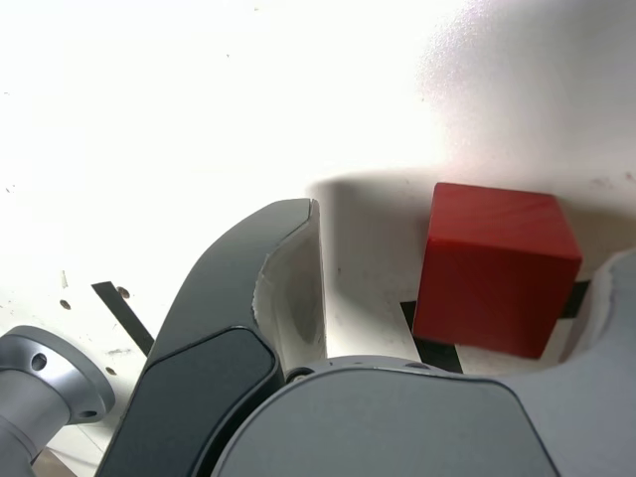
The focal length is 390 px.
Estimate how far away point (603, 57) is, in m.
0.109
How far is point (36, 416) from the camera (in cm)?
28.1
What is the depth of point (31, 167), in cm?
20.7
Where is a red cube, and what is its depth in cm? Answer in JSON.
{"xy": [496, 268], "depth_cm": 10.9}
